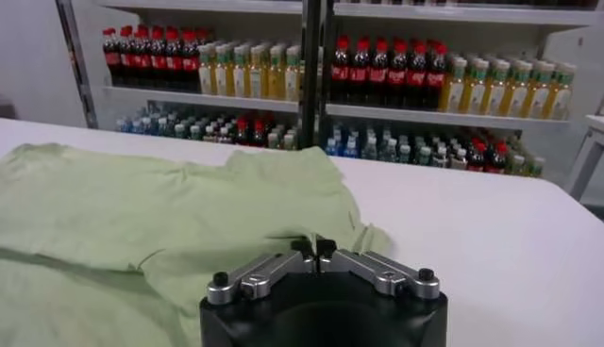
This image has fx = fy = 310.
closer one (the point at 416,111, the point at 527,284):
The point at 527,284.
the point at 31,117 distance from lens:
2280 millimetres.
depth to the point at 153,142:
588 millimetres.
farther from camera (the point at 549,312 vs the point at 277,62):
The point at 277,62.
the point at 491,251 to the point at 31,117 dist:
2991 millimetres.
